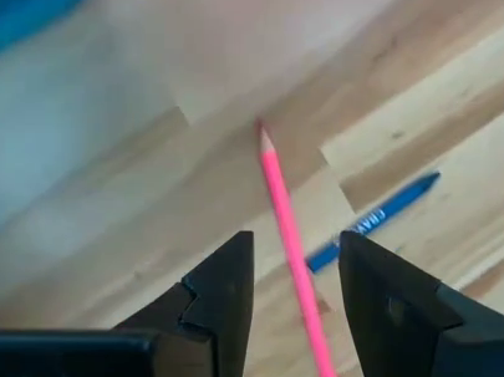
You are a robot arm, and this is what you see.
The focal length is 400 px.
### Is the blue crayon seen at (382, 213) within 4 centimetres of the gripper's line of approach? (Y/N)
N.

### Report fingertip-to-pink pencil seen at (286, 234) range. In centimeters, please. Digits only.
10.2

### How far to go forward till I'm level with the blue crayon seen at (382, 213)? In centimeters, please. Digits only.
10.7

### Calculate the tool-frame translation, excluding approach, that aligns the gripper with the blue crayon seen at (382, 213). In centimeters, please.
right by 5.3, down by 3.7

